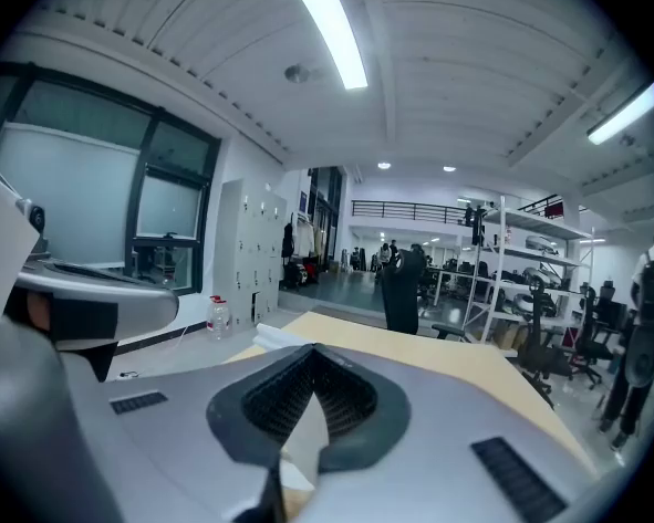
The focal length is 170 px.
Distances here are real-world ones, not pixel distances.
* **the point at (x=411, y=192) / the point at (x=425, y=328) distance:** 3.41 meters.
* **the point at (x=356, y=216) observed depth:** 4.62 meters.
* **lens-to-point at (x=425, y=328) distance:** 2.09 meters.
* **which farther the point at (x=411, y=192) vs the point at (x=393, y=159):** The point at (x=411, y=192).
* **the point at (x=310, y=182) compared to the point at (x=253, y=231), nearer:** The point at (x=253, y=231).
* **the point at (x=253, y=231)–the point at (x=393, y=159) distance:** 2.19 meters.
